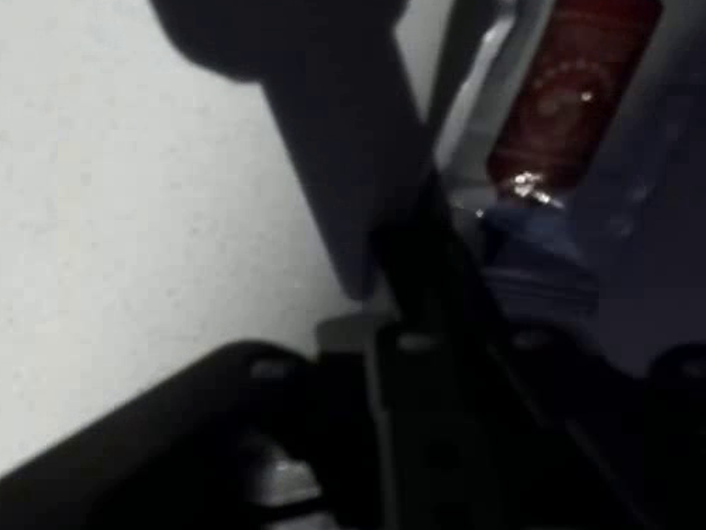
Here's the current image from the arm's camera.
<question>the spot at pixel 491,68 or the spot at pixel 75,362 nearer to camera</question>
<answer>spot at pixel 491,68</answer>
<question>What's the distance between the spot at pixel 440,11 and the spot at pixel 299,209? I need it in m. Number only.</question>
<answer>0.038</answer>
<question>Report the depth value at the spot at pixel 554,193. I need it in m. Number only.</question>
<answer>0.162</answer>
